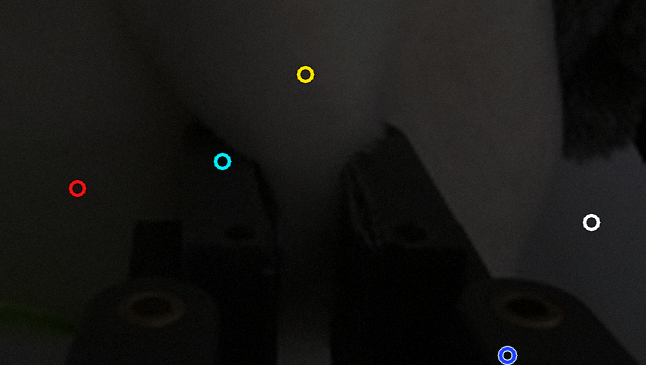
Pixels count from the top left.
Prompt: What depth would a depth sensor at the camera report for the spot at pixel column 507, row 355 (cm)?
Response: 6.8 cm

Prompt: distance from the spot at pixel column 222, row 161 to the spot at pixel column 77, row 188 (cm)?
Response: 2.1 cm

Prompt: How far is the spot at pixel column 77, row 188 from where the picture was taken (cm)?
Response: 10.0 cm

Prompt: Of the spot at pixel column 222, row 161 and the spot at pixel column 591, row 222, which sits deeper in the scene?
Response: the spot at pixel column 591, row 222

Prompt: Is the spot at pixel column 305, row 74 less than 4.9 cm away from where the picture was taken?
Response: no

